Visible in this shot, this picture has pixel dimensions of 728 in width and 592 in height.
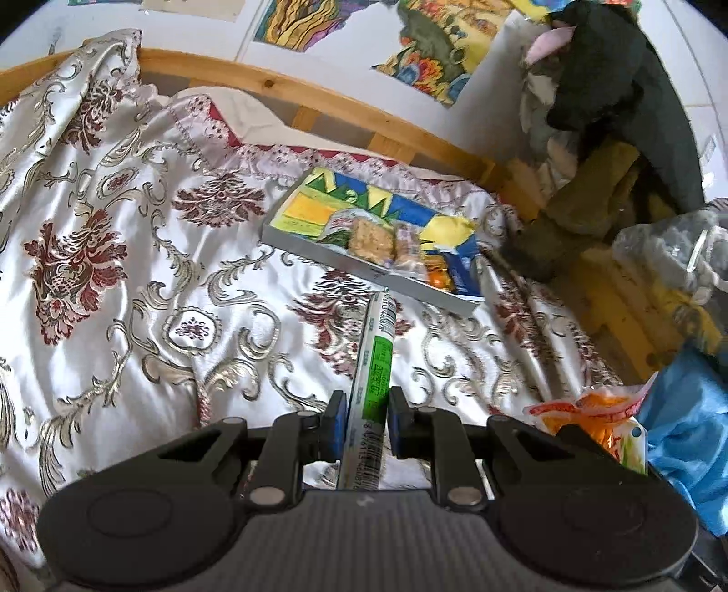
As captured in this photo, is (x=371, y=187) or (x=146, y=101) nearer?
(x=146, y=101)

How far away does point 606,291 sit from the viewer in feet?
1.78

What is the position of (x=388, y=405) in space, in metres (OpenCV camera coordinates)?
(0.009, 0.037, 0.138)

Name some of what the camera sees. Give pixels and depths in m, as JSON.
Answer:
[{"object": "green-labelled snack stick", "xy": [372, 387], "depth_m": 0.143}, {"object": "shallow snack box", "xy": [364, 241], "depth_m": 0.505}, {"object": "bed", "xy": [136, 254], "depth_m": 0.315}]

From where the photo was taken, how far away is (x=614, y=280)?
542 mm

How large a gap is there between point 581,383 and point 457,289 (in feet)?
0.80

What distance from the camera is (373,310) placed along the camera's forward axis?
18.0cm

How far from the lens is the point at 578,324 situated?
0.52 metres

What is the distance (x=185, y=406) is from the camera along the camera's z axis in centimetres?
25.1

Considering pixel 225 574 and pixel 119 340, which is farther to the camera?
pixel 119 340

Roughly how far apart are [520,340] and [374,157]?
485mm

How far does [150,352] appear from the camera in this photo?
0.26 meters

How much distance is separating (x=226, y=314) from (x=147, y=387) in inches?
5.01

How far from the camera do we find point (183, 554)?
39 mm

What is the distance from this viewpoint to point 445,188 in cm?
76.2

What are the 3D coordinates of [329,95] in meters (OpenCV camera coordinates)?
(-0.085, -0.491, 0.634)

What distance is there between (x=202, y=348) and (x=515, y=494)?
0.30 m
